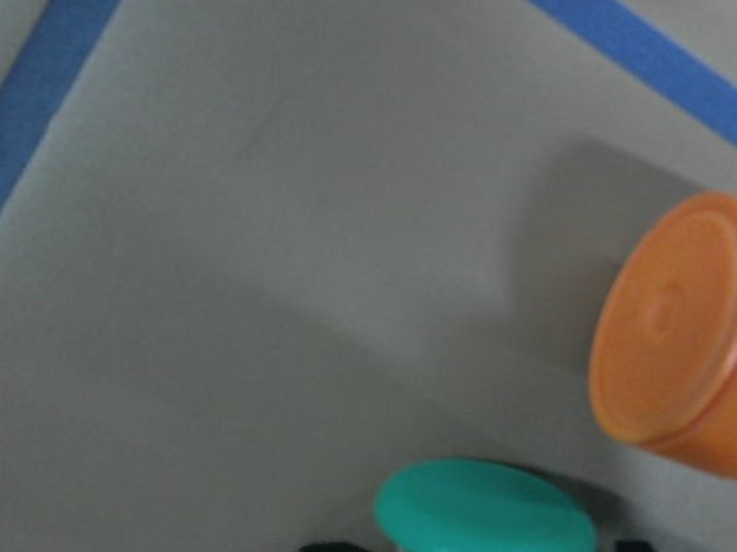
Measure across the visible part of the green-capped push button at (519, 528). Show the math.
True size ≈ 3.7 cm
Endpoints: (383, 528), (593, 528)
Size in the image = 593 - 383 = 210 px
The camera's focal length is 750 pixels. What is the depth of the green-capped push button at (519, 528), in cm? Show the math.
Depth = focal length × true size / size in the image = 750 × 3.7 / 210 = 13.2 cm
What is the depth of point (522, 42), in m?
0.143
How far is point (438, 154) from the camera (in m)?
0.143
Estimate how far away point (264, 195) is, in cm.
13.9
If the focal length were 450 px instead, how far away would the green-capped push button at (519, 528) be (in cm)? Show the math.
Depth = focal length × true size / size in the image = 450 × 3.7 / 210 = 7.9 cm
